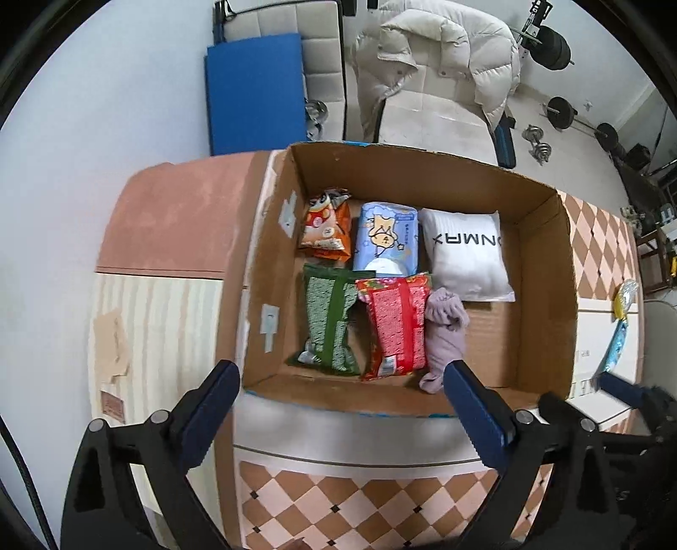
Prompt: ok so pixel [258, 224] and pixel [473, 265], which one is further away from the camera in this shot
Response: Pixel [258, 224].

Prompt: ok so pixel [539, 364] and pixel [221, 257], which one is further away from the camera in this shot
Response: Pixel [221, 257].

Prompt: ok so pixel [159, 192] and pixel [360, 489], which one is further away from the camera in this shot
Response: Pixel [159, 192].

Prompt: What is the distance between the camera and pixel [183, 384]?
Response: 12.1 in.

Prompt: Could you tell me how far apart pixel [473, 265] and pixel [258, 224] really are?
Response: 11.3 in.

